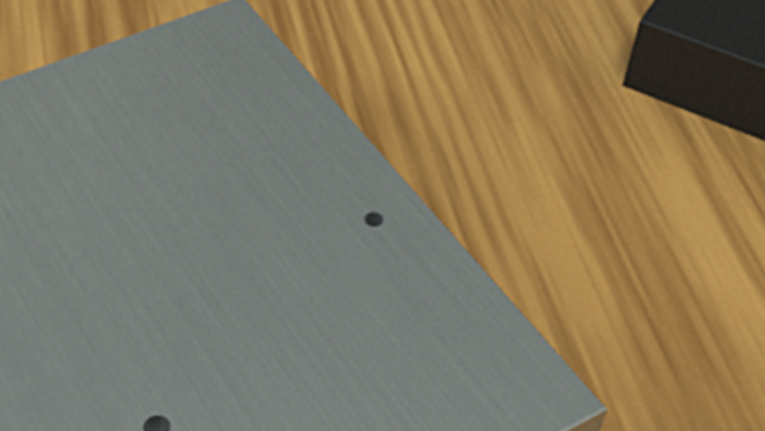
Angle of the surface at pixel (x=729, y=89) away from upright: 0 degrees
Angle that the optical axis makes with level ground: 48 degrees
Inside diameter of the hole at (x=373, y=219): 0.4cm
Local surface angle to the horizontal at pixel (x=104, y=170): 0 degrees
